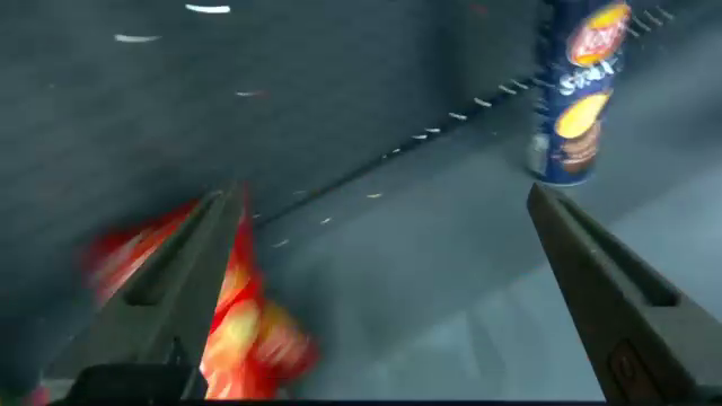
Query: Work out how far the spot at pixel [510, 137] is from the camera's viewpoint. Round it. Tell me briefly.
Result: That's 43 cm.
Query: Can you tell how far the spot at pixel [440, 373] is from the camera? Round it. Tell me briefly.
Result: Maybe 29 cm.
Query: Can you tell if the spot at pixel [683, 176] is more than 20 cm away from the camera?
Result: Yes.
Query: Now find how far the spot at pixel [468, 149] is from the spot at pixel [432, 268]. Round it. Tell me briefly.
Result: Just about 14 cm.
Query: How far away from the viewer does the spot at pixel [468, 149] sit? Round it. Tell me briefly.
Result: Around 41 cm.
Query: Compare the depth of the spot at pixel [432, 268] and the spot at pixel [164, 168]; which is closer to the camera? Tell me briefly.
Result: The spot at pixel [164, 168] is closer to the camera.
